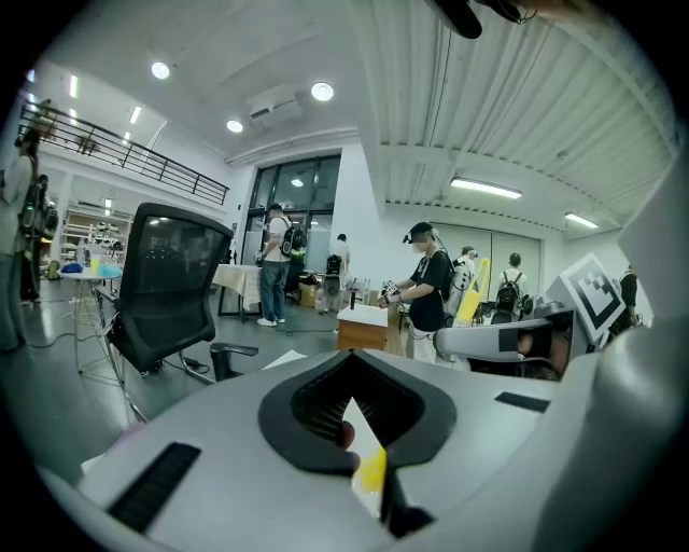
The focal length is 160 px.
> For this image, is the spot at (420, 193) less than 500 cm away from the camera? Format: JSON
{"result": true}
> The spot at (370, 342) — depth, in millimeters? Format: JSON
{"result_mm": 1231}
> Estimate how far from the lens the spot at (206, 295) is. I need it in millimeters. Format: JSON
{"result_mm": 710}
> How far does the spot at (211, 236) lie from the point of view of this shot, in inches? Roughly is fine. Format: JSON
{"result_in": 23}
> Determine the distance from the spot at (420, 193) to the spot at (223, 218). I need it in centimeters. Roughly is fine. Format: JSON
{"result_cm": 594}
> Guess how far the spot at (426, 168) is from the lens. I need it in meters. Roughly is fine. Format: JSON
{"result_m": 2.21}
